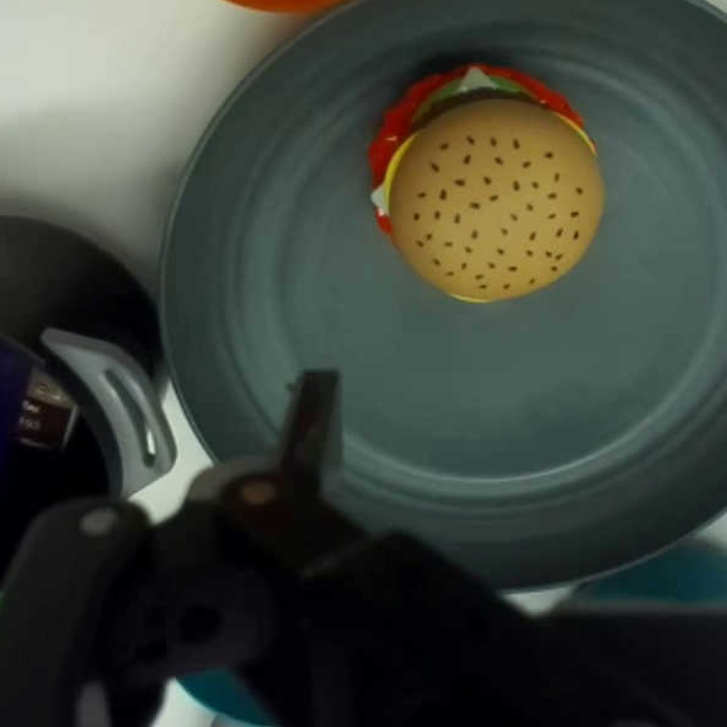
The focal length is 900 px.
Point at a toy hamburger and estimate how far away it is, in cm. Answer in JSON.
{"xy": [496, 197], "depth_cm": 27.1}
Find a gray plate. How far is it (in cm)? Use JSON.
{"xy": [678, 320], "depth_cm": 36.4}
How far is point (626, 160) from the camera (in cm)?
33.8
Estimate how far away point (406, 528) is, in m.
0.389
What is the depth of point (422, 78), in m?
0.321
